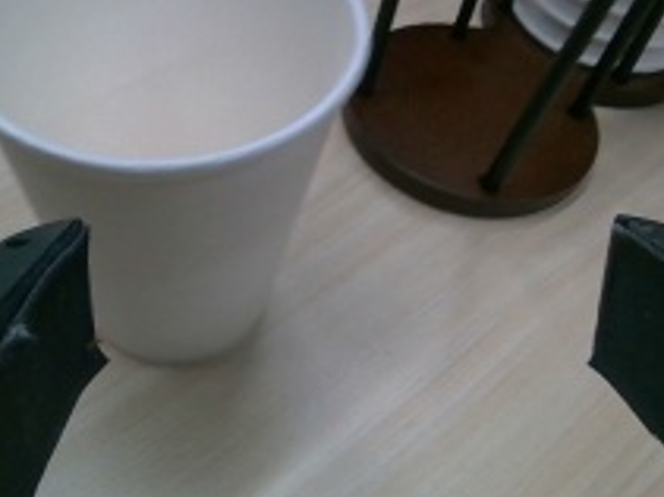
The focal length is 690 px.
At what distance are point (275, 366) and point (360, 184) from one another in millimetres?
84

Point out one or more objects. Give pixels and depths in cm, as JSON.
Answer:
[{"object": "cup", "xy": [155, 121], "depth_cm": 19.1}]

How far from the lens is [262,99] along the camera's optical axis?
18.7cm

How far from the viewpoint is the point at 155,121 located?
7.51 inches

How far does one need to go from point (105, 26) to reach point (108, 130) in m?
0.028

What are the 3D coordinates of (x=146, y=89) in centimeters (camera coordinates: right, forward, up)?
(-5.2, 18.6, 4.5)

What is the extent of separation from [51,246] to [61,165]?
4.7 centimetres

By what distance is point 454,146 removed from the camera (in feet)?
0.887

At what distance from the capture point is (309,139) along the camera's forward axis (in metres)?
0.142

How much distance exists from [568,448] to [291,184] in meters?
0.129

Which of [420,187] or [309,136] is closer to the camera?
[309,136]

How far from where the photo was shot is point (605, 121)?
0.312 metres

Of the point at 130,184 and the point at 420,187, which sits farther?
the point at 420,187

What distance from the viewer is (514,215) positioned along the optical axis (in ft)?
0.876

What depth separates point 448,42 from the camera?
0.309m

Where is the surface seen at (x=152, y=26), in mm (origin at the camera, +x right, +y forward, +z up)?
(-49, 179, 60)

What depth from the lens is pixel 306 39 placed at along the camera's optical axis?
171 mm

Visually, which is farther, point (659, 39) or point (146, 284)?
point (659, 39)
